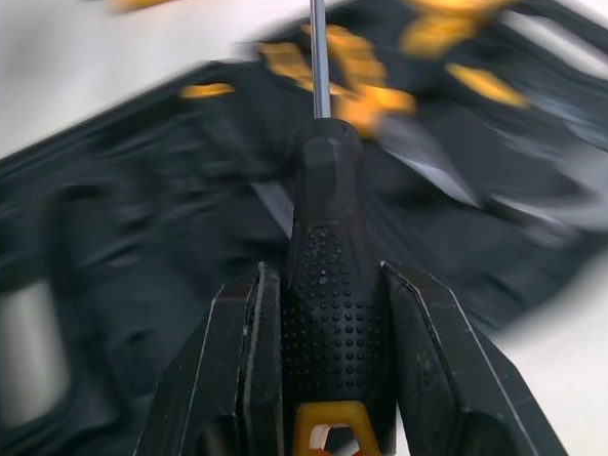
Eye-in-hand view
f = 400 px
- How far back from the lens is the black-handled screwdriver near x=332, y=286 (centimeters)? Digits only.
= 8.2
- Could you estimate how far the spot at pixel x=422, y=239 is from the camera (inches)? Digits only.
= 7.4
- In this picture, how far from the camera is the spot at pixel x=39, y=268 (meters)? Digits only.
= 0.205
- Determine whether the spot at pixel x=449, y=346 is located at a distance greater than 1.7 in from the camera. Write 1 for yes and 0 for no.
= 1
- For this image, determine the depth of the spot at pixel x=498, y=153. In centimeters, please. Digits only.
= 21.1
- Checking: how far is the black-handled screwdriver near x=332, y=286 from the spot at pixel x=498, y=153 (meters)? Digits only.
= 0.169
